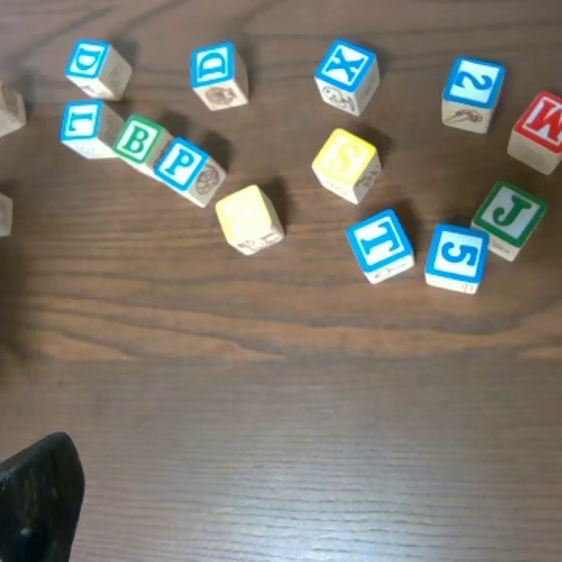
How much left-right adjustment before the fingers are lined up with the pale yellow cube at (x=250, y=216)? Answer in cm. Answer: left: 4.5 centimeters
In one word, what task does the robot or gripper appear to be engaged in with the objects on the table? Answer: Sorting
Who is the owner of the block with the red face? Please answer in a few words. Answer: The photo cannot show that.
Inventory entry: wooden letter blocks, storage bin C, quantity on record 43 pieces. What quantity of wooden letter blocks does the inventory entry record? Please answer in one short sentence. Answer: The inventory entry records 43 pieces.
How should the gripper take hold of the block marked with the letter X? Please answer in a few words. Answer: Grip two opposite sides gently.
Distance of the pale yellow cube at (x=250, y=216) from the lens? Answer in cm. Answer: 31.1 centimeters
